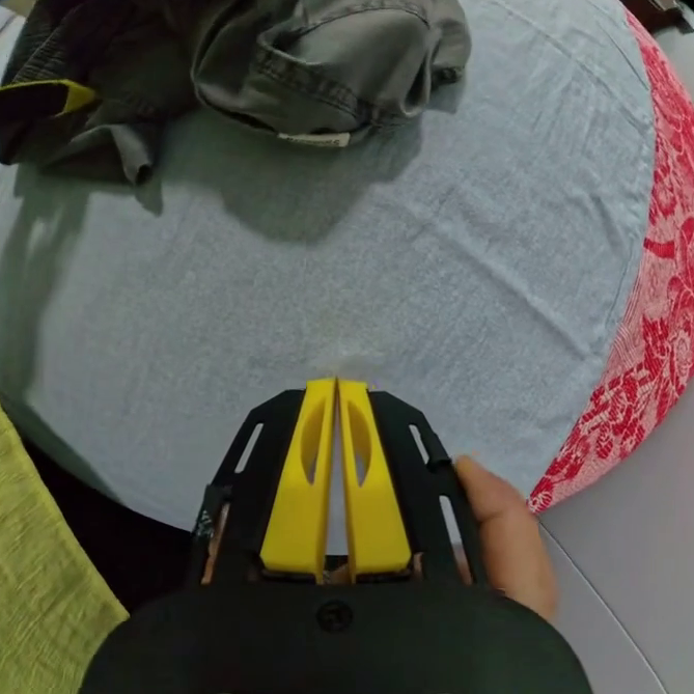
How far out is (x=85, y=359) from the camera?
11.27 inches

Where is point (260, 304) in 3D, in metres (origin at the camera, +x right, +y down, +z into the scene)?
(-0.089, -0.046, 0.295)

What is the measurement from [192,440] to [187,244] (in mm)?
228

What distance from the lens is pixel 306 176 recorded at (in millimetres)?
279

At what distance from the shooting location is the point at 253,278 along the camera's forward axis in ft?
0.955

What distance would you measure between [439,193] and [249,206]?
0.200m

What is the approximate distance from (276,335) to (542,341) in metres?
0.323

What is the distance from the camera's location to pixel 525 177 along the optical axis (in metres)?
0.293

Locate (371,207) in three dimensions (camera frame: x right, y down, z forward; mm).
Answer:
(26, -145, 289)

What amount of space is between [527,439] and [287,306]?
357 millimetres

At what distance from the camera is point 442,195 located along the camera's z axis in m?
0.291

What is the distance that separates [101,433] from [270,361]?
0.277m

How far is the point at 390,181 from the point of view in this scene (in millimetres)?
285

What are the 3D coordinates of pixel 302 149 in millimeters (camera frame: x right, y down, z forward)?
(-45, -211, 273)

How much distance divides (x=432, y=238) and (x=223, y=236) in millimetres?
217

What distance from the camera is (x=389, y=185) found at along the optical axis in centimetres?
28.6

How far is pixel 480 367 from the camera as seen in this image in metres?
0.324

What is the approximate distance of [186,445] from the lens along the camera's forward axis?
1.033ft
